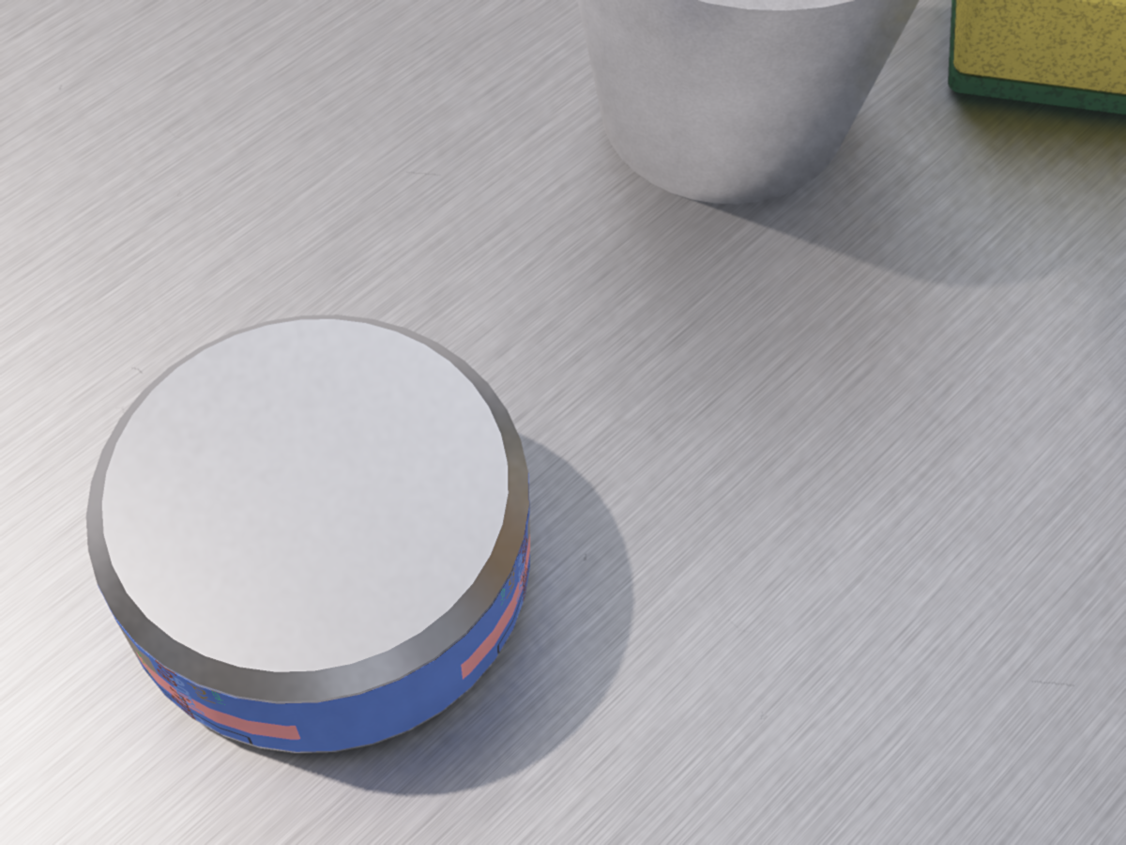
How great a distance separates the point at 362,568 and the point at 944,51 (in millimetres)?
222

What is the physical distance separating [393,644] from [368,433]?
0.147 ft

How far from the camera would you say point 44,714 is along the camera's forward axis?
0.301m

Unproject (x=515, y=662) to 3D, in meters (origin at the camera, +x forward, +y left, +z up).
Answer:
(0.308, 0.010, -0.049)

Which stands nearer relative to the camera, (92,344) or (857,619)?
(857,619)

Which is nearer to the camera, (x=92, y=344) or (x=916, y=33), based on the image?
(x=92, y=344)

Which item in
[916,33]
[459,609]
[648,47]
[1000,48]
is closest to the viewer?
[459,609]

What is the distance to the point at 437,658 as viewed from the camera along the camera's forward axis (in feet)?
0.908

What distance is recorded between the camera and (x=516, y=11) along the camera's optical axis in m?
0.407

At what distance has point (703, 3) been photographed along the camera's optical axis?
11.92 inches

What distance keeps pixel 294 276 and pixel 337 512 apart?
0.300 feet

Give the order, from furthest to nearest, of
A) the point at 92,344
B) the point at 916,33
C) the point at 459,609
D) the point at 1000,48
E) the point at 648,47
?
the point at 916,33, the point at 1000,48, the point at 92,344, the point at 648,47, the point at 459,609

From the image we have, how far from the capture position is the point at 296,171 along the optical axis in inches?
14.81

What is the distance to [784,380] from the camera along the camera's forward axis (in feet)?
1.133

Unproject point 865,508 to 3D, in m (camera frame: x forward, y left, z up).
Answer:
(0.328, -0.065, -0.019)

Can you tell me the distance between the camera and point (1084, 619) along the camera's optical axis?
315 mm

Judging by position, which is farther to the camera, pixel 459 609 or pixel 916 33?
pixel 916 33

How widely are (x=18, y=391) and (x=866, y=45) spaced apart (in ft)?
0.662

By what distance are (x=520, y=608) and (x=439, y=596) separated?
0.114 feet

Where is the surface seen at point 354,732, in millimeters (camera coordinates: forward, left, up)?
(287, 40, -59)

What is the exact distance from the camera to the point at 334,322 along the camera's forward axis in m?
0.309

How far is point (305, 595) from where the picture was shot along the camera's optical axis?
27.7 cm

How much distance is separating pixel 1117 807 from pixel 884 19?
0.543 ft
